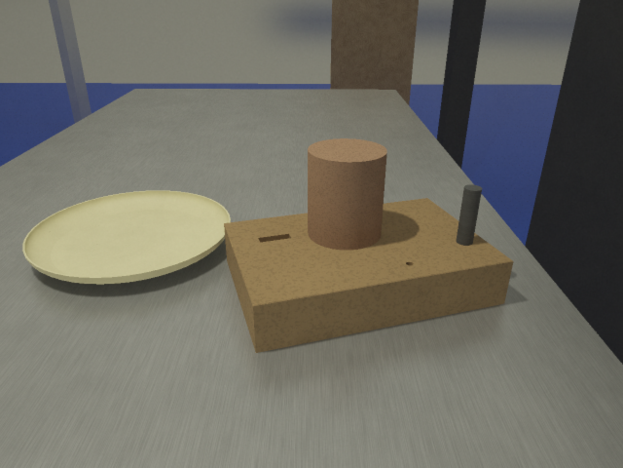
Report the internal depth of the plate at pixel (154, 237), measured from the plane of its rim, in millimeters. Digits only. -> 13
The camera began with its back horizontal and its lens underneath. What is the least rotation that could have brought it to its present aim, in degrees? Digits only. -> 63
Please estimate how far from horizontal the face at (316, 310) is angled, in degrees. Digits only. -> 90
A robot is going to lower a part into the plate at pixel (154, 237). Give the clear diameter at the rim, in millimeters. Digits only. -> 160
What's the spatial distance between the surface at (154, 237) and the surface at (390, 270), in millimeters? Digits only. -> 215
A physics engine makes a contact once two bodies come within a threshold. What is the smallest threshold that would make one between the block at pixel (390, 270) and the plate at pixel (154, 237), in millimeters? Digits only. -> 6
